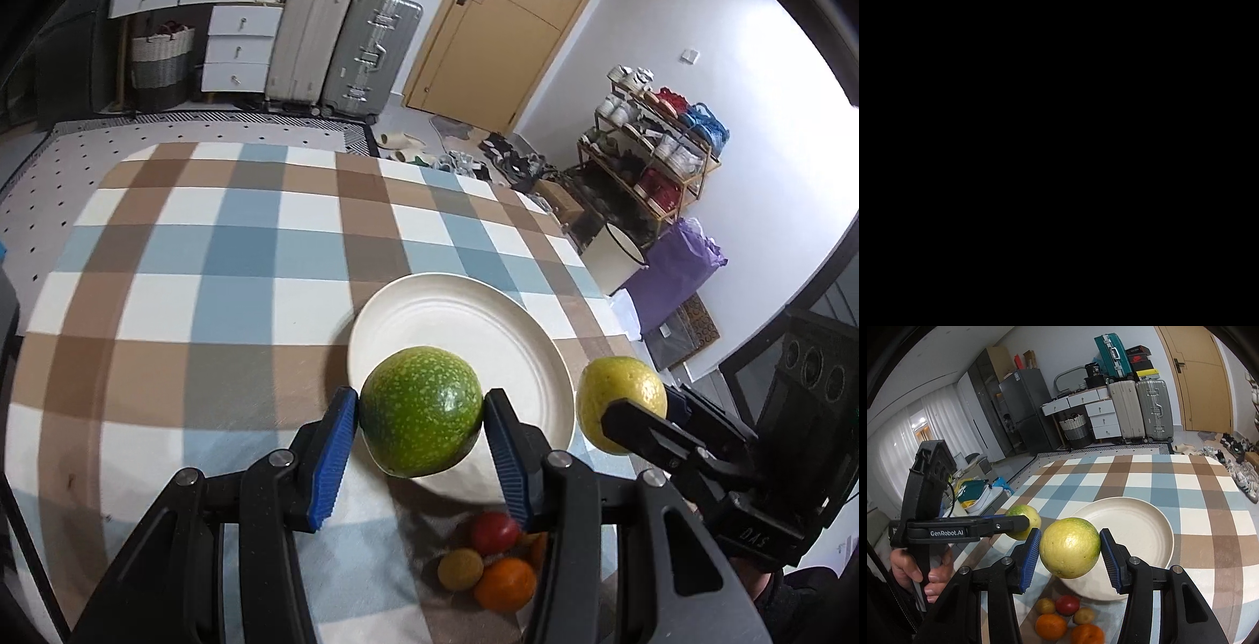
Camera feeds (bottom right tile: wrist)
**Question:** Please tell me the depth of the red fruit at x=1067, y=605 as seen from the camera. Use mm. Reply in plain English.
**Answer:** Its depth is about 156 mm.

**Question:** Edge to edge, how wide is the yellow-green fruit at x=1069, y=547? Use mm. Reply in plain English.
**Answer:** Somewhere near 45 mm.

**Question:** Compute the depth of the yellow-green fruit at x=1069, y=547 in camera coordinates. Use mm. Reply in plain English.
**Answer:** Close to 96 mm.

